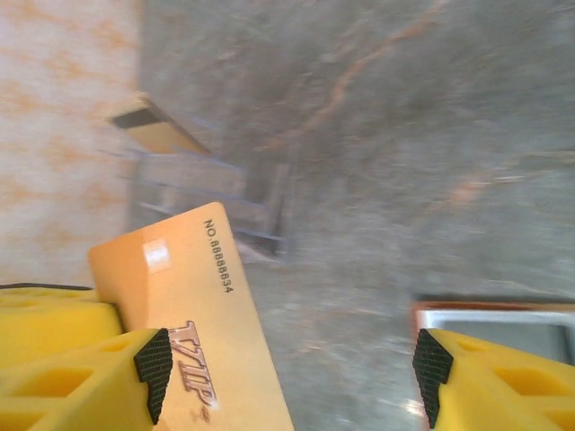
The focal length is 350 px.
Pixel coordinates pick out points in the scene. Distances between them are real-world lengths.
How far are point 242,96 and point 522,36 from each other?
23.4 centimetres

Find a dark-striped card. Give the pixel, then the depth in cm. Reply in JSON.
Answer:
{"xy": [155, 126], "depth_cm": 22.5}

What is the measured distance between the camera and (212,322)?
115 millimetres

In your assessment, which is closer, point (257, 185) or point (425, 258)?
point (425, 258)

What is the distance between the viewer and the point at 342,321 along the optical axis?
0.763ft

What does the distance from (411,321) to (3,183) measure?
62.3 cm

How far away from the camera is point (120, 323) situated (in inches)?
4.78

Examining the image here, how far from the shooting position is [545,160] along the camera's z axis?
15.1cm

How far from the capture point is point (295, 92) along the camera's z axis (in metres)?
0.277

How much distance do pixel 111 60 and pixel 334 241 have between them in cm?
58.9

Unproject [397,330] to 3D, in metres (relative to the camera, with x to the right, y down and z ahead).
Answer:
(0.062, 0.068, 0.202)

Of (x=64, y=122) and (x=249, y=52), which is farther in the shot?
(x=64, y=122)

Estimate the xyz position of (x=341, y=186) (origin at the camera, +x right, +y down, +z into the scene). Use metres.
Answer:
(0.034, -0.018, 0.237)

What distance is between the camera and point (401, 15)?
0.681 feet

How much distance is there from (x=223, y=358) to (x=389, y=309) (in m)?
0.124

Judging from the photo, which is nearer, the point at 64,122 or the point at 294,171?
the point at 294,171

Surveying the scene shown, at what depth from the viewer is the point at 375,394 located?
211 mm

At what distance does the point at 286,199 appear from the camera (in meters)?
0.280
